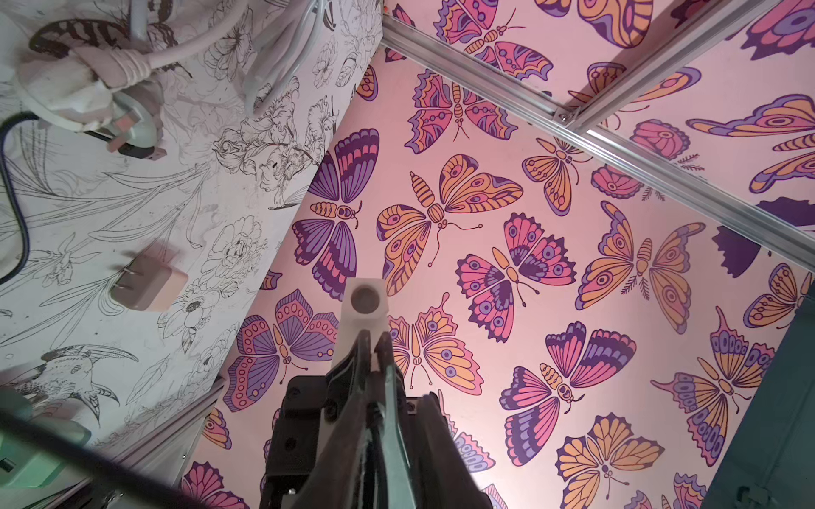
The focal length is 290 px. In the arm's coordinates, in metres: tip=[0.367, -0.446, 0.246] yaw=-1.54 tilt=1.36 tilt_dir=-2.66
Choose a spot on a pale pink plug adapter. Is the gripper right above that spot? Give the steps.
Pale pink plug adapter: pixel (148, 287)
Where the gripper would land: (394, 411)
Offset right in the image ≈ -0.072 m
Offset up in the image ≈ -0.154 m, ignoring height (the point only appears above the landing spot because of the viewpoint)
Image right, in the arm's axes = (cos(yaw), sin(yaw)) = (cos(-1.54), sin(-1.54)) = (0.031, -1.000)
Image up, in the arm's axes = (-sin(yaw), cos(yaw)) = (1.000, 0.031)
Move = offset right * image right + offset up * image up = -0.072 * (0.031, -1.000) + (-0.154) * (1.000, 0.031) = (-0.156, 0.067) m
New position = tip + move = (0.367, -0.446) + (-0.156, 0.067) = (0.211, -0.379) m
Length of the move = sqrt((-0.156)^2 + 0.067^2) = 0.170 m
Lined up (within 0.02 m)? 0.170 >= 0.02, so no
